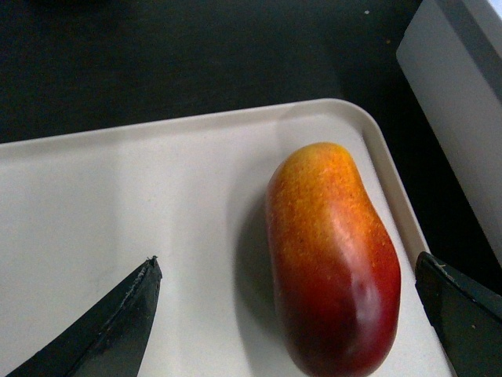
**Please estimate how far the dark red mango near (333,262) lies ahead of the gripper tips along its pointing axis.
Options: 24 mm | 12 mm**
24 mm

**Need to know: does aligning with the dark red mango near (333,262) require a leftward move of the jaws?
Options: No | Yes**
No

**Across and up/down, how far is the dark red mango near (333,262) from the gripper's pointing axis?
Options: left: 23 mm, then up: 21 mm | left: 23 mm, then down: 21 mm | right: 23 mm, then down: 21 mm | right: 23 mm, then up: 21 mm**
right: 23 mm, then down: 21 mm

